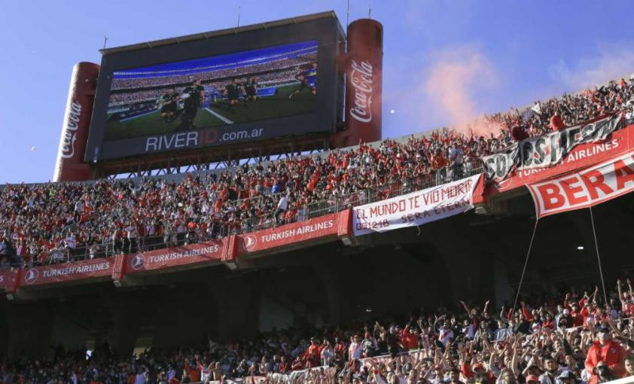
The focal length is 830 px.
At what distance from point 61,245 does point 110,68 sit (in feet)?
54.2

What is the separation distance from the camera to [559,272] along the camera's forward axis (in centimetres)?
3009

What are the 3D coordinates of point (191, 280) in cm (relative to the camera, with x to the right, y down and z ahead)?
(-513, 362, 3378)

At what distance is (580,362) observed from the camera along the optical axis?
1472 centimetres

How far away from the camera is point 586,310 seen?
20.1 m

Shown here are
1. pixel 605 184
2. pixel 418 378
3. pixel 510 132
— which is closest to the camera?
pixel 418 378

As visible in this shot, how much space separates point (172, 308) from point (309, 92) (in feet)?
42.1

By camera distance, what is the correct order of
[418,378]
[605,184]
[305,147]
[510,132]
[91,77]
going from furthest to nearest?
[91,77] > [305,147] > [510,132] > [605,184] > [418,378]

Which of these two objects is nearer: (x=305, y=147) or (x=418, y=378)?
(x=418, y=378)

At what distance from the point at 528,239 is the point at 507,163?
6463mm

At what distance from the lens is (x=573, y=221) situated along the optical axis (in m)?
25.9

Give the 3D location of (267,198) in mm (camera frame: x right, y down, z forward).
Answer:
(-1925, 250, 32219)

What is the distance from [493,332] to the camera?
2220 cm

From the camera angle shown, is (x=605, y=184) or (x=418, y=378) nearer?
(x=418, y=378)

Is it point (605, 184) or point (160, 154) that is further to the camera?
point (160, 154)

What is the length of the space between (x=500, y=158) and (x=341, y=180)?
30.6 feet

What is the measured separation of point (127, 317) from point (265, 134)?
11802 mm

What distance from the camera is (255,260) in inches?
1201

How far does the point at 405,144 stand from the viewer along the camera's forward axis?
1373 inches

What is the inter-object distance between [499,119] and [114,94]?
23728 mm

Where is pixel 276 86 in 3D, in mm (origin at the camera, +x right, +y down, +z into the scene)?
(-2115, -5554, 43344)

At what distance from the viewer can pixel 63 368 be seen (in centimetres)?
3334

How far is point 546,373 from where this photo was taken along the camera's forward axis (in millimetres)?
12734
